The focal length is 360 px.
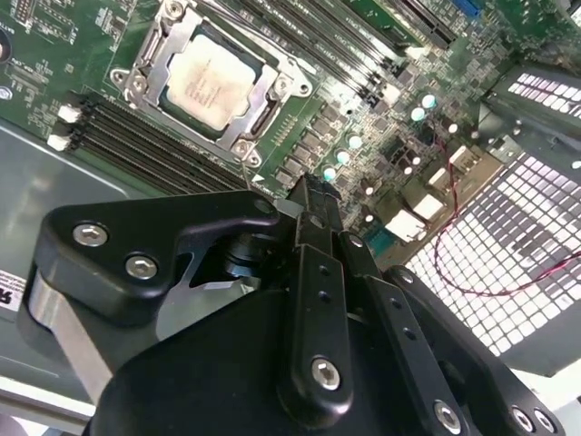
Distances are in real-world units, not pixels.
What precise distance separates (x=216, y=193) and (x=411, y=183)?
17.6 centimetres

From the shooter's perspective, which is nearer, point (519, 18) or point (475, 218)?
point (519, 18)

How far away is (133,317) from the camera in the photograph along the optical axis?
68 mm

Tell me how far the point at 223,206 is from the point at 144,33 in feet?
0.499

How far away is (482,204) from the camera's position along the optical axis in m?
0.210

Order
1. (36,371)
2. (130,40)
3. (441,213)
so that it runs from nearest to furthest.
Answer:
(36,371) < (130,40) < (441,213)

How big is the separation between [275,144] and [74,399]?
0.554 feet

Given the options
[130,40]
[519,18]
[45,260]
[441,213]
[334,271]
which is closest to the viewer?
[45,260]

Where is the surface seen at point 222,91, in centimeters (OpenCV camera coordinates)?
(-3.8, -7.3, 20.9)

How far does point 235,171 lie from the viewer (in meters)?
0.244

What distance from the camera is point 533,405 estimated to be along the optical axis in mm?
81

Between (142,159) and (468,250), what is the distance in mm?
208

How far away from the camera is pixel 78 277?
65 millimetres

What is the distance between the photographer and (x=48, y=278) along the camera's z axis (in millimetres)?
68

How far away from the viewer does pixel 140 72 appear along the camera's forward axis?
0.203m

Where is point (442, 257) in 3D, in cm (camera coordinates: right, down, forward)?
(9.2, 2.5, 21.6)

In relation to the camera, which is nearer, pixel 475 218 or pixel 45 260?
pixel 45 260

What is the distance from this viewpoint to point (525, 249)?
17.3 centimetres

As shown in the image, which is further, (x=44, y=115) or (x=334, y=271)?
(x=44, y=115)

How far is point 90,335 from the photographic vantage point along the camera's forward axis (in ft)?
0.209

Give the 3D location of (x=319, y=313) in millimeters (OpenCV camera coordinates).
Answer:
(6, 21, 76)

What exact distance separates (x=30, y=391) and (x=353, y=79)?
0.210m

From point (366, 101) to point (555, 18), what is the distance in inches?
3.76
